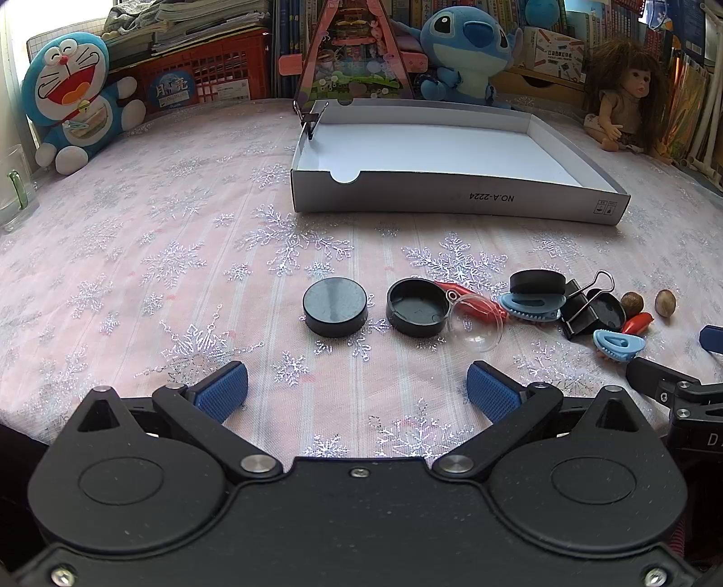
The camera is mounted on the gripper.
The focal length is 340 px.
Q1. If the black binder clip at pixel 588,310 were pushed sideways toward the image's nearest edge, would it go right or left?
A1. Right

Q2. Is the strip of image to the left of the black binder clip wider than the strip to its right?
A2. Yes

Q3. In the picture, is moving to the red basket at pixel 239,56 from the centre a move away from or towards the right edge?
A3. Away from

